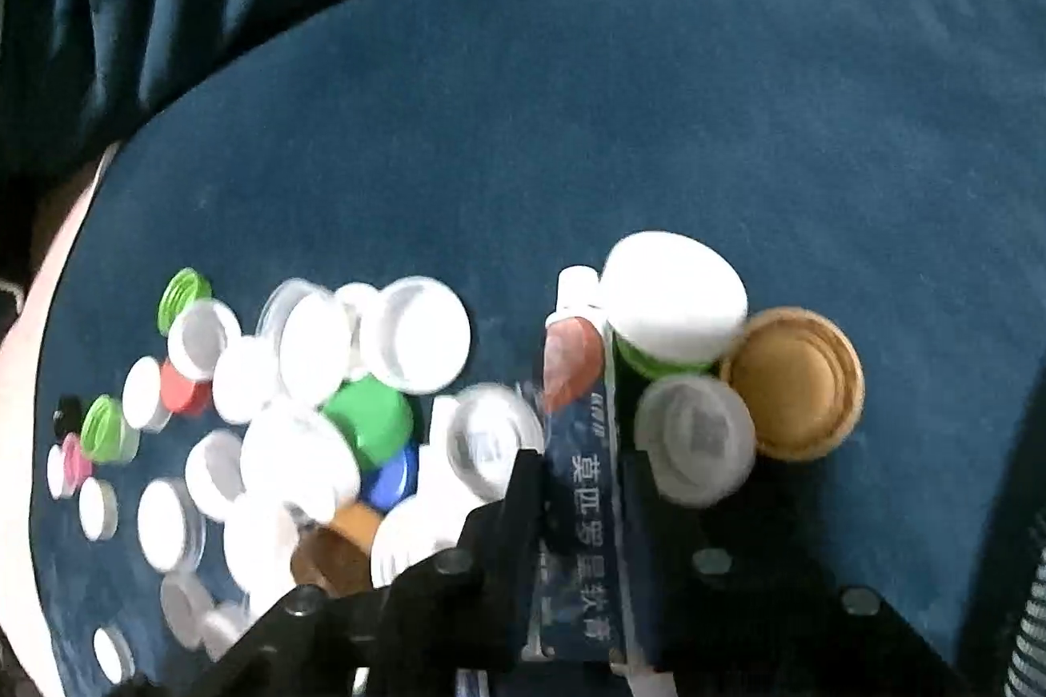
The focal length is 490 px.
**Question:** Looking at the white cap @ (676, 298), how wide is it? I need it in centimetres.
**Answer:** The true width of the white cap @ (676, 298) is 4.1cm.

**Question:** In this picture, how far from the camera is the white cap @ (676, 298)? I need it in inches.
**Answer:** The camera sees the white cap @ (676, 298) at a depth of 5.1in.

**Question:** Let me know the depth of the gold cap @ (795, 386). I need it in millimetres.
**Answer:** Looking through the camera, the gold cap @ (795, 386) is about 127mm away.

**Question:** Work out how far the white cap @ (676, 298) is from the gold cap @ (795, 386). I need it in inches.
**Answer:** A string stretched from the white cap @ (676, 298) to the gold cap @ (795, 386) would measure 1.6in.

